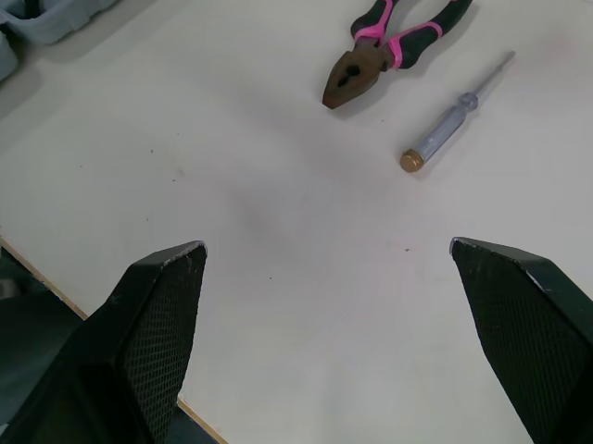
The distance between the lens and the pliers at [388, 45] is 22.7 cm.
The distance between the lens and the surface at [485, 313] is 8.6 cm.
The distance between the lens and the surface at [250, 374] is 16.6 cm.
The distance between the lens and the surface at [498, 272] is 8.0 cm.
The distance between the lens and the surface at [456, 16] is 24.2 cm.
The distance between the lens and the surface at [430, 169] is 20.8 cm.
